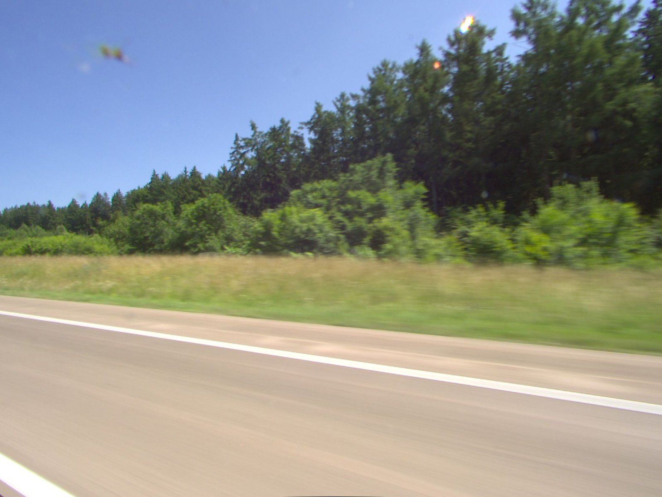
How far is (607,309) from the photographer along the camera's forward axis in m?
9.46

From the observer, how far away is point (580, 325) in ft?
28.5

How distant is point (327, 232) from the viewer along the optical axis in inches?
1258

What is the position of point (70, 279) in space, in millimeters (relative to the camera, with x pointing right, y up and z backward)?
(-14592, -1687, -22751)

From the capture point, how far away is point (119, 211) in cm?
7851

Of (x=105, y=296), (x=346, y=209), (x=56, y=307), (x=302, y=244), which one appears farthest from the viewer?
(x=346, y=209)

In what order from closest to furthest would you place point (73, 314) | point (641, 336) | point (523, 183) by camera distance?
point (641, 336)
point (73, 314)
point (523, 183)

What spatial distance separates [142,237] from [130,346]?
211 feet

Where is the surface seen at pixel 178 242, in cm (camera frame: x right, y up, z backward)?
(-2009, 74, -5366)

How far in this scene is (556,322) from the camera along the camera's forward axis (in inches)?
357

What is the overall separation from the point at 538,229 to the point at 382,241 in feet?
29.5

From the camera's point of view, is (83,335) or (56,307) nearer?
(83,335)

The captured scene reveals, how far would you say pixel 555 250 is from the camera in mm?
20107

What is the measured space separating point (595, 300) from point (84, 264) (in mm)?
25460

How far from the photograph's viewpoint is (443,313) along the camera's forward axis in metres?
10.4

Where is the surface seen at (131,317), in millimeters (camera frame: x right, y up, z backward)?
(-5252, -1757, -10700)

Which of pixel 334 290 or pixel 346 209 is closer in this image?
pixel 334 290

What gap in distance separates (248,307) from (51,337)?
18.8 feet

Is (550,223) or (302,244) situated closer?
(550,223)

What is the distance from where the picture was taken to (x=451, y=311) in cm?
1052

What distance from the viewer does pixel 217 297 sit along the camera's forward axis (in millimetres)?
15153

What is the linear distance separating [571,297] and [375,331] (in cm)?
568

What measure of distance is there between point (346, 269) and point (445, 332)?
678cm
